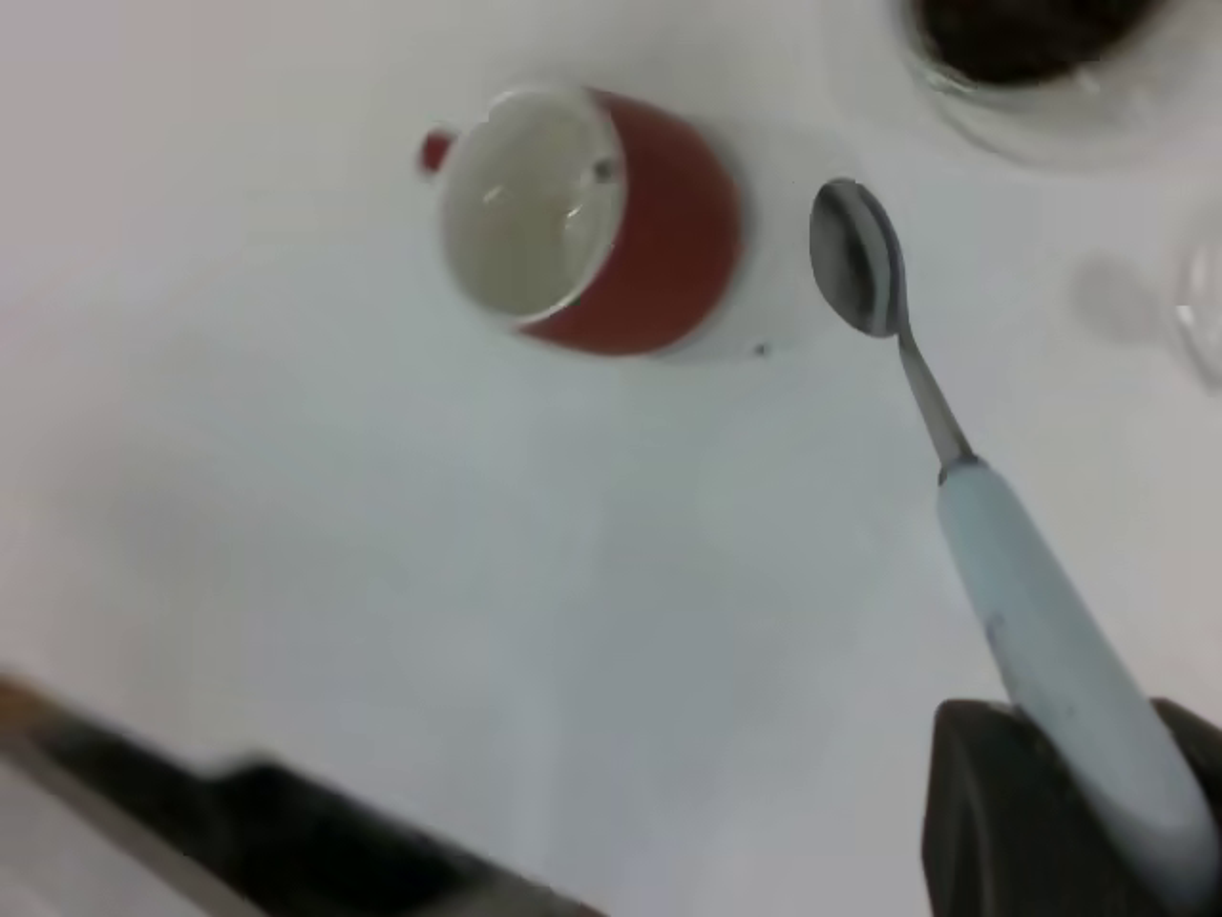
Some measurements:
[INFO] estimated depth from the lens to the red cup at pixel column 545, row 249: 0.43 m.
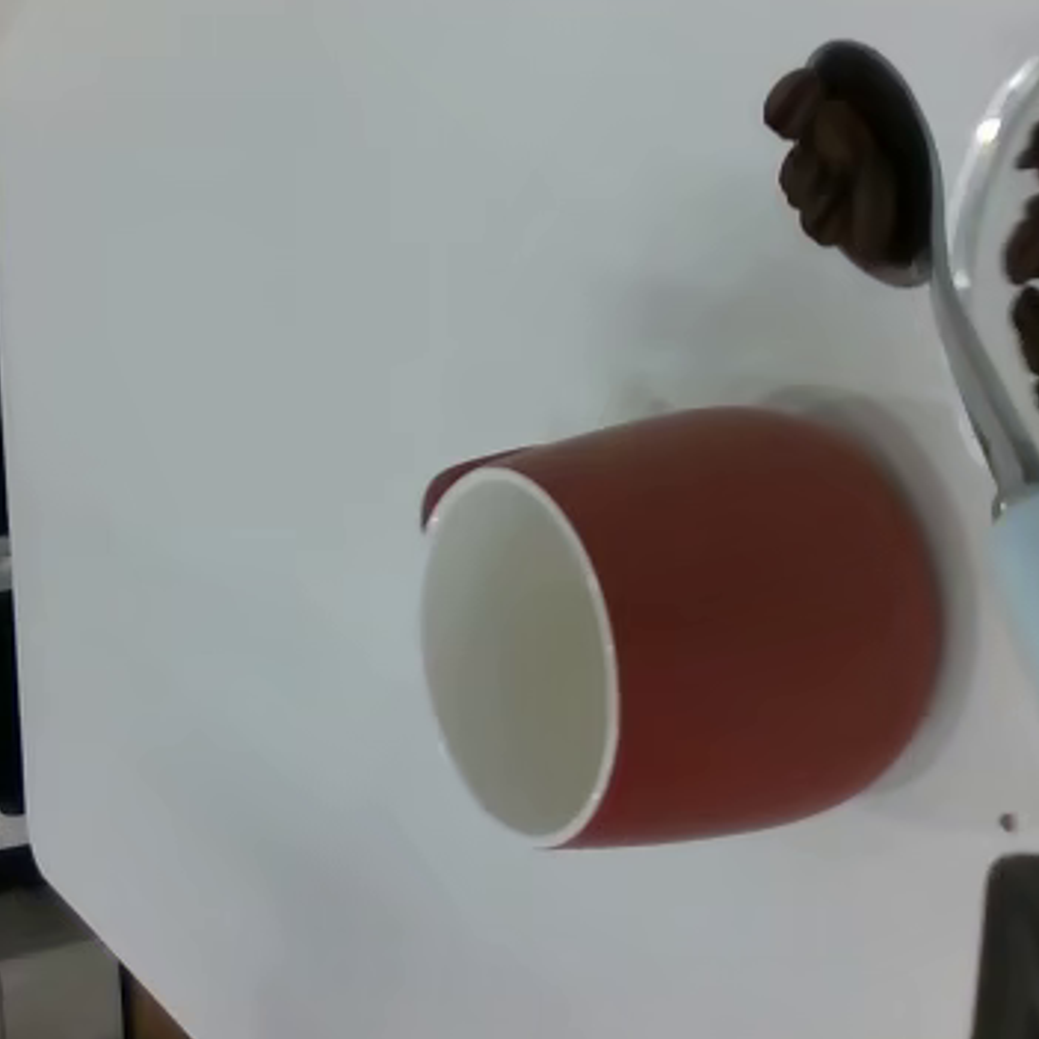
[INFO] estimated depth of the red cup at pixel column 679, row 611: 0.34 m.
